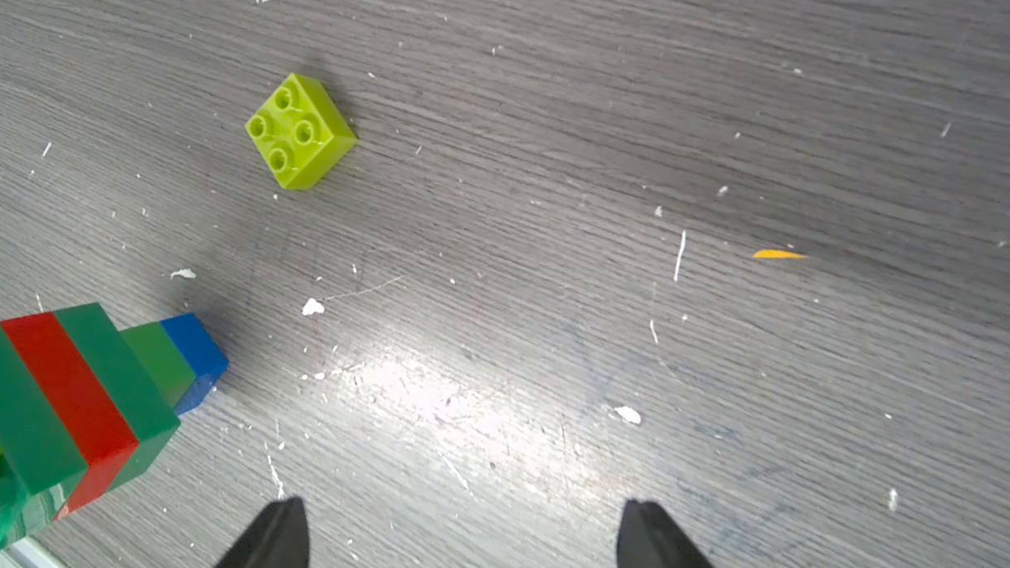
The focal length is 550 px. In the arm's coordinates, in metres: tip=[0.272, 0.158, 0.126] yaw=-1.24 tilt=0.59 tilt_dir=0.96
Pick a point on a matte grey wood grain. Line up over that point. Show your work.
Matte grey wood grain: at (744, 53)
Going straight down, the gripper lands at: (595, 361)
Gap right in the image ≈ 0.049 m
Gap up in the image ≈ 0.100 m
Image right, in the arm's axes = (cos(yaw), sin(yaw)) = (cos(-1.24), sin(-1.24)) = (0.325, -0.946)
Image up, in the arm's axes = (-sin(yaw), cos(yaw)) = (0.946, 0.325)
Move = gap right * image right + gap up * image up = 0.049 * (0.325, -0.946) + 0.100 * (0.946, 0.325) = (0.111, -0.014) m
Goal = tip + move = (0.272, 0.158) + (0.111, -0.014) = (0.383, 0.144) m
Length of the move = sqrt(0.111^2 + (-0.014)^2) = 0.112 m
Lined up already (within 0.02 m)? 0.112 >= 0.02, so no
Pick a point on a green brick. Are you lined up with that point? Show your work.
Green brick: at (170, 374)
Going straight down, the gripper lands at: (595, 361)
Gap right in the image ≈ -0.174 m
Gap up in the image ≈ -0.014 m
Image right, in the arm's axes = (cos(yaw), sin(yaw)) = (cos(-1.24), sin(-1.24)) = (0.325, -0.946)
Image up, in the arm's axes = (-sin(yaw), cos(yaw)) = (0.946, 0.325)
Move = gap right * image right + gap up * image up = -0.174 * (0.325, -0.946) + (-0.014) * (0.946, 0.325) = (-0.070, 0.160) m
Goal = tip + move = (0.272, 0.158) + (-0.070, 0.160) = (0.202, 0.318) m
Length of the move = sqrt((-0.070)^2 + 0.160^2) = 0.175 m
Lined up (within 0.02 m)? 0.175 >= 0.02, so no
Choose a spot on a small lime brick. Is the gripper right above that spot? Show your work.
Small lime brick: at (302, 135)
Going straight down, the gripper lands at: (595, 361)
Gap right in the image ≈ -0.114 m
Gap up in the image ≈ 0.079 m
Image right, in the arm's axes = (cos(yaw), sin(yaw)) = (cos(-1.24), sin(-1.24)) = (0.325, -0.946)
Image up, in the arm's axes = (-sin(yaw), cos(yaw)) = (0.946, 0.325)
Move = gap right * image right + gap up * image up = -0.114 * (0.325, -0.946) + 0.079 * (0.946, 0.325) = (0.038, 0.134) m
Goal = tip + move = (0.272, 0.158) + (0.038, 0.134) = (0.310, 0.292) m
Length of the move = sqrt(0.038^2 + 0.134^2) = 0.139 m
Lined up (within 0.02 m)? 0.139 >= 0.02, so no
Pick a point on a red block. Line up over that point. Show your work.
Red block: at (78, 398)
Going straight down, the gripper lands at: (595, 361)
Gap right in the image ≈ -0.175 m
Gap up in the image ≈ -0.013 m
Image right, in the arm's axes = (cos(yaw), sin(yaw)) = (cos(-1.24), sin(-1.24)) = (0.325, -0.946)
Image up, in the arm's axes = (-sin(yaw), cos(yaw)) = (0.946, 0.325)
Move = gap right * image right + gap up * image up = -0.175 * (0.325, -0.946) + (-0.013) * (0.946, 0.325) = (-0.069, 0.161) m
Goal = tip + move = (0.272, 0.158) + (-0.069, 0.161) = (0.203, 0.319) m
Length of the move = sqrt((-0.069)^2 + 0.161^2) = 0.175 m
Lined up already (within 0.02 m)? 0.175 >= 0.02, so no
